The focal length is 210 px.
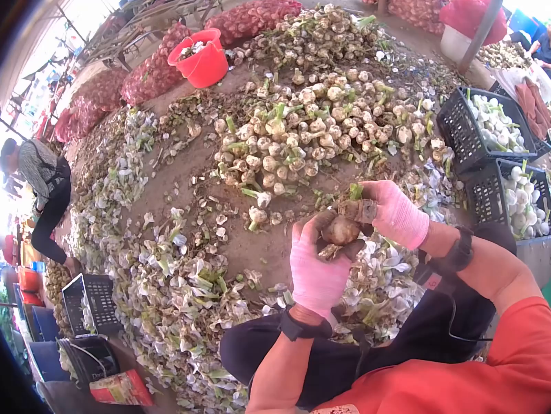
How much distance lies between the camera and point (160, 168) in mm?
911

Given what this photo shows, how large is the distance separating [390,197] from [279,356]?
0.842ft

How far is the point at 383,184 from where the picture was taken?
0.245m

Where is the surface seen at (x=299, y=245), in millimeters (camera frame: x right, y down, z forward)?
(30, 49, 264)

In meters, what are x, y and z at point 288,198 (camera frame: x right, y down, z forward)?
(0.046, -0.028, 0.727)

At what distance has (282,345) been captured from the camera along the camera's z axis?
24.3 cm

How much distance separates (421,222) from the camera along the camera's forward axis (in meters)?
0.214

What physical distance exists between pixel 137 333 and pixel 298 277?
34.50 inches

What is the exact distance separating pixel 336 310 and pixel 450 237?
465 millimetres

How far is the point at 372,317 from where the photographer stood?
1.637ft

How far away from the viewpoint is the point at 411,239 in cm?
21.6

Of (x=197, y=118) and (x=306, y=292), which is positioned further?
(x=197, y=118)

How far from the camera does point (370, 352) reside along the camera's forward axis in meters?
0.342

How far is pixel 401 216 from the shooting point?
22.1 centimetres

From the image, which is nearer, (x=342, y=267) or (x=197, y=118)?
(x=342, y=267)

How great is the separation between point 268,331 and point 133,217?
908 millimetres

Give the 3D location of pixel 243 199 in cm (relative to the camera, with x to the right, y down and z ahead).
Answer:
(-11.8, -2.6, 78.4)

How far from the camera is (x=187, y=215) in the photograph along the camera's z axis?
2.677 ft

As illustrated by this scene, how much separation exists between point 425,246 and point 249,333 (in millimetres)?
297

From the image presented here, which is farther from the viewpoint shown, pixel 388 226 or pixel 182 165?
pixel 182 165

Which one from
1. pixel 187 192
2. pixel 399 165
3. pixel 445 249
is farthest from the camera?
pixel 187 192

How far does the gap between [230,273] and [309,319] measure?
21.21 inches

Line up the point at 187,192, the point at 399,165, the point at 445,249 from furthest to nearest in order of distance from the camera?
the point at 187,192 > the point at 399,165 > the point at 445,249
